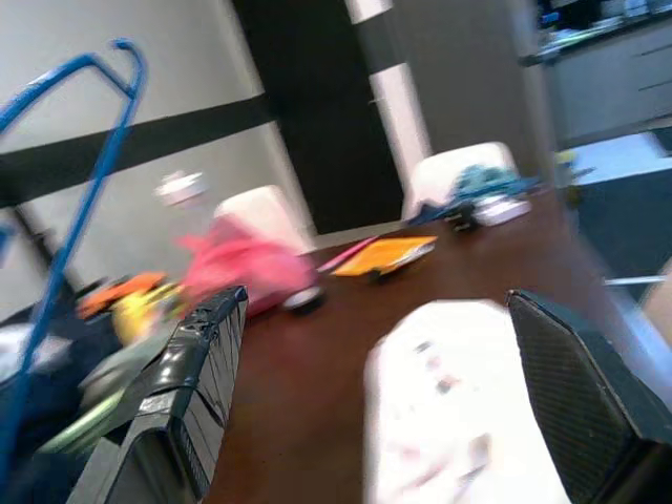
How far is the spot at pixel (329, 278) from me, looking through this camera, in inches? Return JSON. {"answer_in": 26.6}
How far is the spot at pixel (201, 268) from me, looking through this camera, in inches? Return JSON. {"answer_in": 25.2}
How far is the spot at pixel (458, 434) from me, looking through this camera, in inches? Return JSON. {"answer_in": 9.0}
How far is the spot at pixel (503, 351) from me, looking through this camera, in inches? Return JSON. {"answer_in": 11.8}
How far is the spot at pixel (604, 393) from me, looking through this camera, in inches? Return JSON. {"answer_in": 2.7}
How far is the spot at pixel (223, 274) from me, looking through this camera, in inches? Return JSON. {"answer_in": 24.7}
